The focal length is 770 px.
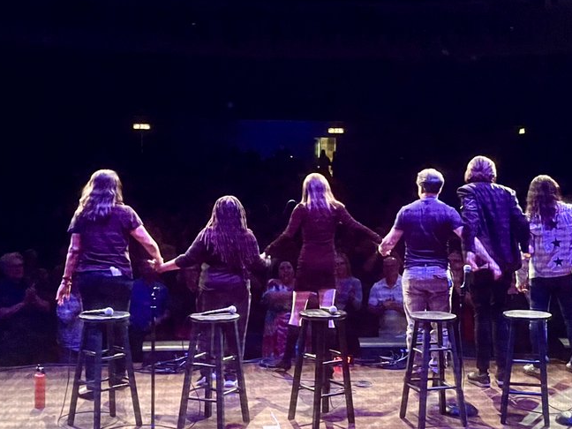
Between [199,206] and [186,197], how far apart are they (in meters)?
0.30

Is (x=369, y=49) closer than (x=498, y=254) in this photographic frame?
No

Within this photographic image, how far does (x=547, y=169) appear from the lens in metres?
11.3

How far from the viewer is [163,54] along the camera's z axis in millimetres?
11147

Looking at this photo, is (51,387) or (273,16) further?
(273,16)

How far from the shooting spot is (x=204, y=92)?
11.4 m

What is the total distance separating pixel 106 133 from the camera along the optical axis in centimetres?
1136

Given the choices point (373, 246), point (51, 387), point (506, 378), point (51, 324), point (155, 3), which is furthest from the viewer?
point (155, 3)

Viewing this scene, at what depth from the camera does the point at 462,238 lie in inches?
200

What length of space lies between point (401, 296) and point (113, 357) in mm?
2773

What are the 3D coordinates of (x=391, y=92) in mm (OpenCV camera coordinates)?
(1565, -1806, 11404)

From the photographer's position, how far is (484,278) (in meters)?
5.22

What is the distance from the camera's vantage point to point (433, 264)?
5021mm

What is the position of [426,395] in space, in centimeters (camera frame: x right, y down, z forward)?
(86, 111, 466)

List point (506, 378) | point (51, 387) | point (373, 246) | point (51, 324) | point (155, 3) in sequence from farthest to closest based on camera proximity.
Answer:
1. point (155, 3)
2. point (373, 246)
3. point (51, 324)
4. point (51, 387)
5. point (506, 378)

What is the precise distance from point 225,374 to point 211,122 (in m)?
7.17

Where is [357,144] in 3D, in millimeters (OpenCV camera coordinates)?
(1143, -1107, 12202)

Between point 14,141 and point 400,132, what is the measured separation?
5.53 m

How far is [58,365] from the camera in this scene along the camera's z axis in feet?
21.1

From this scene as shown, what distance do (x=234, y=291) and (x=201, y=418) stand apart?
835 millimetres

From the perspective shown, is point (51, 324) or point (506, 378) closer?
point (506, 378)

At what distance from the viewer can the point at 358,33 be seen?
11.3 meters

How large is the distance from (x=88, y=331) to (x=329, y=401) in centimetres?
163
